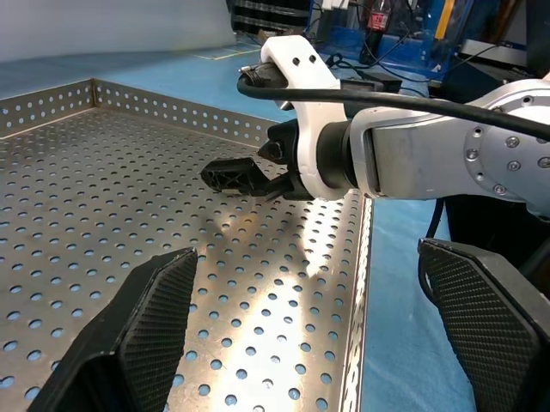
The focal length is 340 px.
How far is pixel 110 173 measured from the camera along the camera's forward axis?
0.320m

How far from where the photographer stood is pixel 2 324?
0.575 ft

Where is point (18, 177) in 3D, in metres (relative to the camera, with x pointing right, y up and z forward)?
(-0.221, 0.027, 0.288)

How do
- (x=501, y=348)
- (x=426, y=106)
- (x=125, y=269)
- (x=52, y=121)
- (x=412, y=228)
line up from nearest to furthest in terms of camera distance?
(x=501, y=348) → (x=426, y=106) → (x=125, y=269) → (x=412, y=228) → (x=52, y=121)

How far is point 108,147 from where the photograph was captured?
0.365 m

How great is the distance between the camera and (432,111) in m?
0.151

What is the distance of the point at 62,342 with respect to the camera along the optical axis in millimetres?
173

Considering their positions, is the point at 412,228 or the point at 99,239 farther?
the point at 412,228

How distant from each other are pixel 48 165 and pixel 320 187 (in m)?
0.259

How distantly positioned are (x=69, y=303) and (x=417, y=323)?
0.219 m

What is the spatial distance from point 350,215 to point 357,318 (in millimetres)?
133

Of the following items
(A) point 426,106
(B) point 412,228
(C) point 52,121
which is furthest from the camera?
(C) point 52,121

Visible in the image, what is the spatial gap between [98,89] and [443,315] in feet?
1.615

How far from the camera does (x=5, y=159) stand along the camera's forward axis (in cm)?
31.1

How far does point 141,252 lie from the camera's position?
240 millimetres

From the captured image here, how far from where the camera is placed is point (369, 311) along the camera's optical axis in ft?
0.760

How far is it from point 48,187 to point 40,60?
0.486 meters

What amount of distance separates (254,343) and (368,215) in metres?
0.164

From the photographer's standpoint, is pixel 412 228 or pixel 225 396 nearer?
pixel 225 396

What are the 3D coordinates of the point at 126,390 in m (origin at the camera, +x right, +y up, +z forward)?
(-0.028, -0.034, 0.062)

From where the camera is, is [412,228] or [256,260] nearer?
[256,260]

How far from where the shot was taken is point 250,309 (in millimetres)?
212

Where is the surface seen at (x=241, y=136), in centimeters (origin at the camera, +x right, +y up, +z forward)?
(-4.3, 9.2, 42.9)
